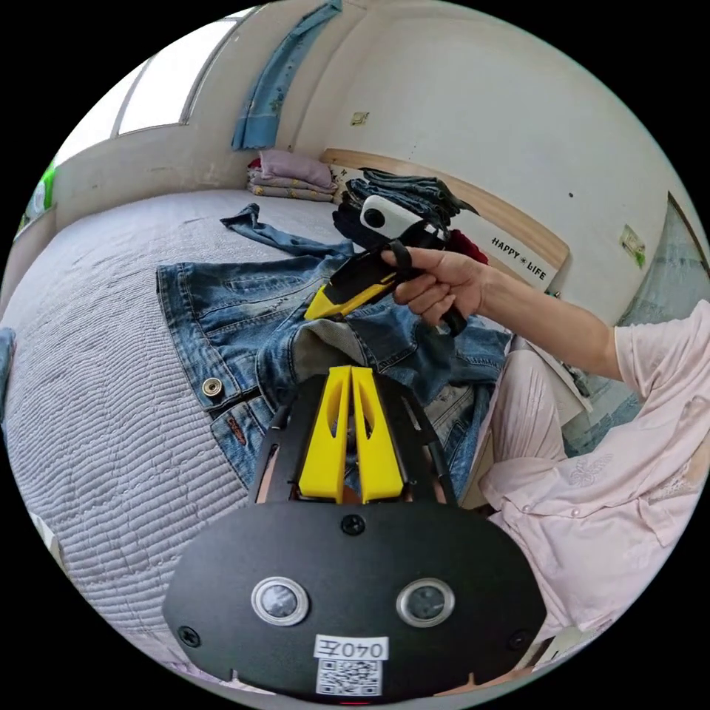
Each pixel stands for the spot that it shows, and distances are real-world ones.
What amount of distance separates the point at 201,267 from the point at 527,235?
1.532 metres

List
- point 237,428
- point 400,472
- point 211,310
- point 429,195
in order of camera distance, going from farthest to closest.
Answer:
1. point 429,195
2. point 211,310
3. point 237,428
4. point 400,472

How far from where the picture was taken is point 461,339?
449mm

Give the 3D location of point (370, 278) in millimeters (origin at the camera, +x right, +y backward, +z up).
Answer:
(11, -189, 78)

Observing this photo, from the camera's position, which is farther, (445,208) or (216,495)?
(445,208)

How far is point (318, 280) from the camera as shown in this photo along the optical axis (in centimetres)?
40.9

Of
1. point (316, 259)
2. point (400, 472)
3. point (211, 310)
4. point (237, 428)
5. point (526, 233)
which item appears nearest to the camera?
point (400, 472)

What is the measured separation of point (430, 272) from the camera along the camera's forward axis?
19.2cm

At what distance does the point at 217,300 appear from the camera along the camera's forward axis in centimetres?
28.2

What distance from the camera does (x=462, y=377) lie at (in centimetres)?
33.6

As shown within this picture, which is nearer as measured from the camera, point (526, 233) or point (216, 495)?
point (216, 495)

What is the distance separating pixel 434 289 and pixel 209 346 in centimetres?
27.5

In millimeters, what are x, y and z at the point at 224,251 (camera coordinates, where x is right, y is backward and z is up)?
(-366, -450, 298)

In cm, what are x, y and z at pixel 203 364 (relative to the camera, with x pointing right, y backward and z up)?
(-18.2, -20.3, -0.4)

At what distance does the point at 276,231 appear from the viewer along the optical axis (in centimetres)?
57.2

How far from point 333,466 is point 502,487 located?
53.0cm

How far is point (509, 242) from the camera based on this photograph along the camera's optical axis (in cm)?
94.4

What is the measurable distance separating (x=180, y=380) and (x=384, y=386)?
23.4cm

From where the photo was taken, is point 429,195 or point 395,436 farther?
point 429,195

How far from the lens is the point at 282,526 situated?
43 mm

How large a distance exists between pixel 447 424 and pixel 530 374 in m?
0.378

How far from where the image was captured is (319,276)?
0.420 meters
